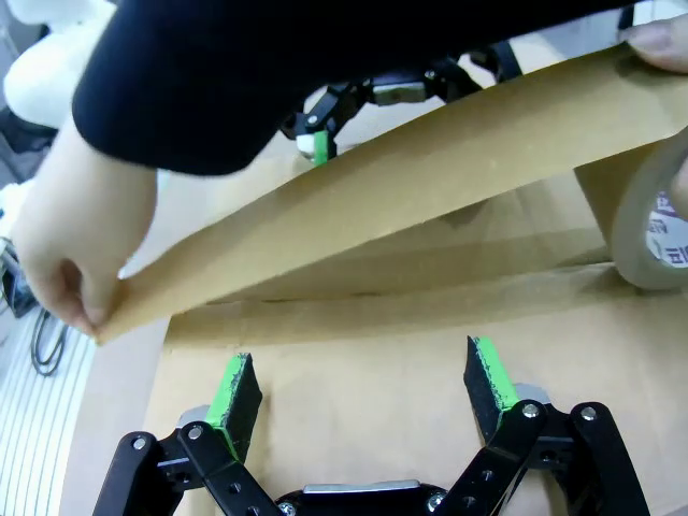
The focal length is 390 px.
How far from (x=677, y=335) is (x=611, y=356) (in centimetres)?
3.8

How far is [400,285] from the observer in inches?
7.24

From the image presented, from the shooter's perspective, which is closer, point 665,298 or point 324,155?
point 665,298

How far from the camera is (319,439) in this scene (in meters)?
0.134

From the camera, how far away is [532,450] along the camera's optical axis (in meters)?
0.088

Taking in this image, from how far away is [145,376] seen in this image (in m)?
0.298

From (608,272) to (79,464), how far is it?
402 millimetres

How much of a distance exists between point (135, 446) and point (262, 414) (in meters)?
0.060

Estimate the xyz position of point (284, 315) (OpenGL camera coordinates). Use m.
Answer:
(-0.029, -0.024, -0.184)

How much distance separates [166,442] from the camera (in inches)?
3.85

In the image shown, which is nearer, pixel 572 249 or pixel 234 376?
pixel 234 376

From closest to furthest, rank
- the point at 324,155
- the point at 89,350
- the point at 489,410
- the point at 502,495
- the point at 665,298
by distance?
the point at 502,495 → the point at 489,410 → the point at 665,298 → the point at 324,155 → the point at 89,350

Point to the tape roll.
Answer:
[643, 220]

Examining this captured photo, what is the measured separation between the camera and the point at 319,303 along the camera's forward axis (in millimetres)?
185

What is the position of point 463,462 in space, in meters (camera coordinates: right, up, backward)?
(0.040, -0.067, -0.117)

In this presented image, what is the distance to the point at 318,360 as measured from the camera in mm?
157

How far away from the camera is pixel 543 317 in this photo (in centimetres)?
14.6

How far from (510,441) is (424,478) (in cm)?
4.5
